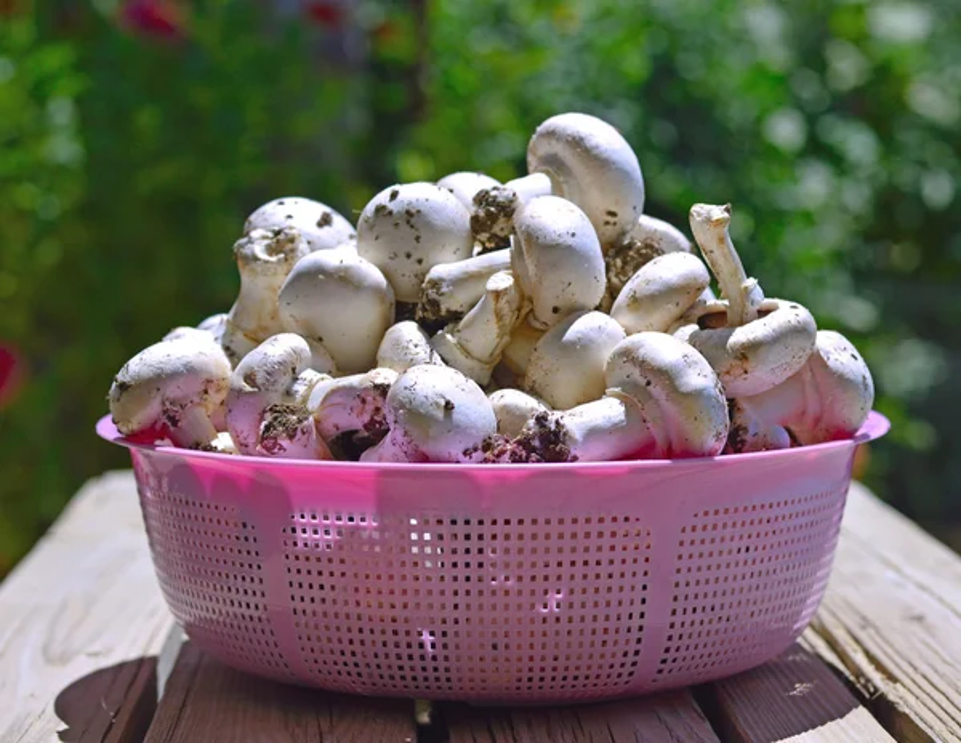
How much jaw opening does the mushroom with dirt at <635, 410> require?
4.0 cm.
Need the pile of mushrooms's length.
25.8 cm.
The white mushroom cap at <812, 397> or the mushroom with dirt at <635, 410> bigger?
The mushroom with dirt.
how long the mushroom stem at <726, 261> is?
4.6 cm.
